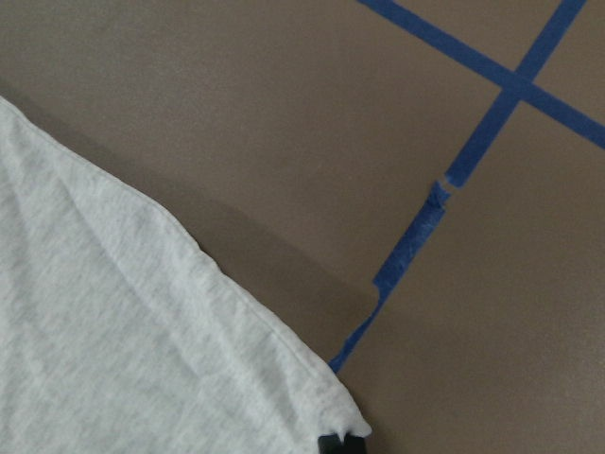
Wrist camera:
Query: The surface at (522, 178) to the surface at (540, 196), how far, in cm?
Result: around 1.2 centimeters
Query: So is the surface at (406, 391) further from the camera than 10 centimeters, would you say? True or false?
Result: true
Query: Camera distance of the surface at (491, 388), in cm?
Result: around 19.2 centimeters
Query: Is the surface at (114, 376) more than 8.7 centimeters from where the picture was taken? True or false?
Result: true
Query: What depth does the camera see the surface at (439, 436) at, in cm?
Result: around 19.0 centimeters
Query: Distance from the surface at (406, 391) to the surface at (439, 436), in cm?
Result: around 2.3 centimeters
Query: please estimate depth for the surface at (522, 178)
[cm]
Result: around 20.6 centimeters
